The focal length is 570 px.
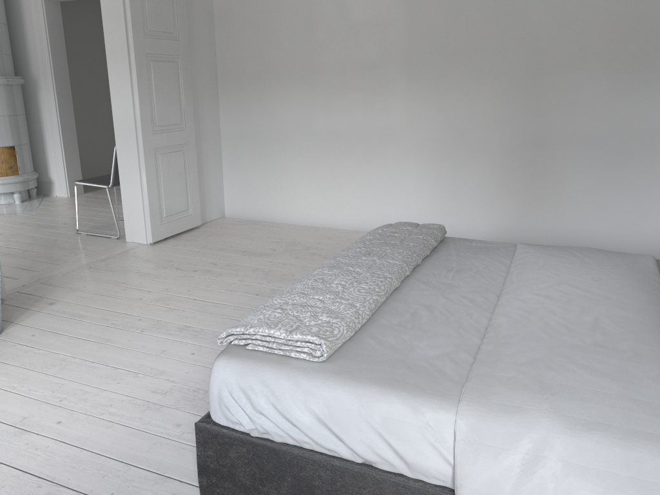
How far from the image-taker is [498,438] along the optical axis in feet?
4.27

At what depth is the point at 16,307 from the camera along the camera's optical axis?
3382 millimetres

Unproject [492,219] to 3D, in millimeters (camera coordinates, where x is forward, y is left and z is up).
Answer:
(4617, -1315, 210)

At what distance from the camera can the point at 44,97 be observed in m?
6.37

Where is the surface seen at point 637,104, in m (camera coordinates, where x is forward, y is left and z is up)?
(4.01, -2.16, 0.99)

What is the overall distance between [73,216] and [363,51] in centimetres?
325

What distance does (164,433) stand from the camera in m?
2.16

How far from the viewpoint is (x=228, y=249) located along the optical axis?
4527 mm

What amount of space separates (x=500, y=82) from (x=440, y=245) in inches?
88.2

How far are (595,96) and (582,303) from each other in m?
2.88

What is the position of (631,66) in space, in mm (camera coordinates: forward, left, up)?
(3963, -2089, 1240)

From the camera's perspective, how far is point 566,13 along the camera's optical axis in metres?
4.04

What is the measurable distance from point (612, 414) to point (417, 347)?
0.52 m

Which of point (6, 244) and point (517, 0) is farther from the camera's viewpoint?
point (6, 244)

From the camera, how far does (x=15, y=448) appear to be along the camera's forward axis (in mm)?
2074

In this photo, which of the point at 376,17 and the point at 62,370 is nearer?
the point at 62,370

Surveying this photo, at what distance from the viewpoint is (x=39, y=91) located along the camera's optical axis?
6380 mm

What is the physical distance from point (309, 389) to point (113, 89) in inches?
145

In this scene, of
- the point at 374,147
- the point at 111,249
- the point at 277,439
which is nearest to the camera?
the point at 277,439

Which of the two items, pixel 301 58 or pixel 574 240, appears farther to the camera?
pixel 301 58

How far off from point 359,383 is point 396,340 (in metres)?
0.24

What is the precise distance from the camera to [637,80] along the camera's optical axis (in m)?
3.97

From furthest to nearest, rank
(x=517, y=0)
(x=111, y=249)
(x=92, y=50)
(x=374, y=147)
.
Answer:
(x=92, y=50) → (x=374, y=147) → (x=111, y=249) → (x=517, y=0)
